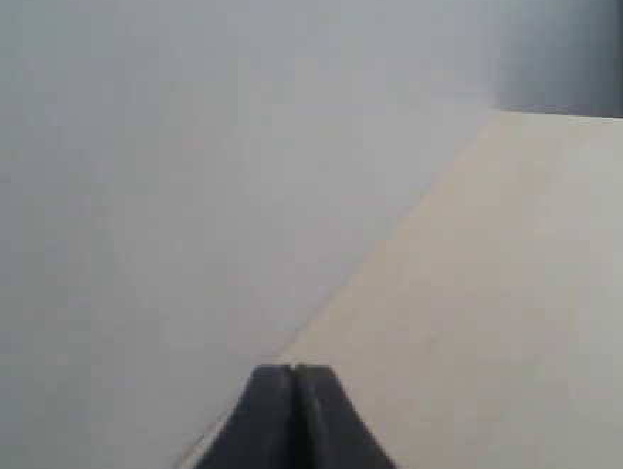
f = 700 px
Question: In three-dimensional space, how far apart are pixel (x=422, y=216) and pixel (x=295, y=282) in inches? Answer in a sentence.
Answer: I get 8.9 inches.

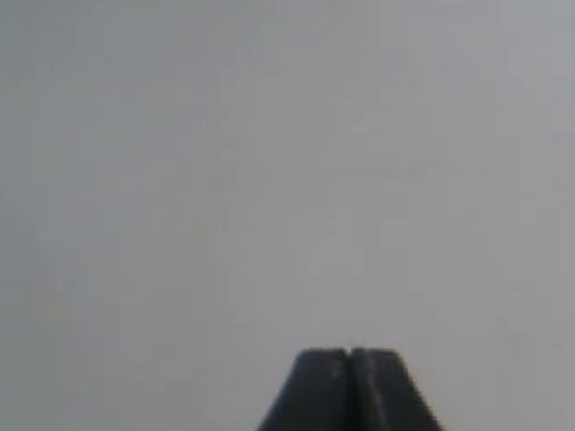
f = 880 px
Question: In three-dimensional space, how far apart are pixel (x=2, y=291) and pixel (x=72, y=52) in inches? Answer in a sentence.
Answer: I get 6.8 inches.

